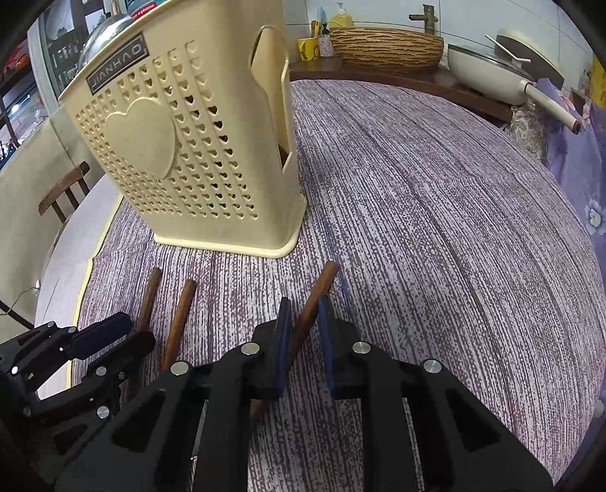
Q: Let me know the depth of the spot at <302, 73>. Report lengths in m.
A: 0.56 meters.
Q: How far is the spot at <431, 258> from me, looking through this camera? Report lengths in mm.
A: 138 millimeters.
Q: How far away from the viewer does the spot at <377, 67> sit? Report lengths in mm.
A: 506 millimeters.
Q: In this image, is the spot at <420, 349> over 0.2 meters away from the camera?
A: No.
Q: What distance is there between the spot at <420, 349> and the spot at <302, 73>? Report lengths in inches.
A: 29 inches.
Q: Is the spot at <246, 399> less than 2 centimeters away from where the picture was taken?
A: No.
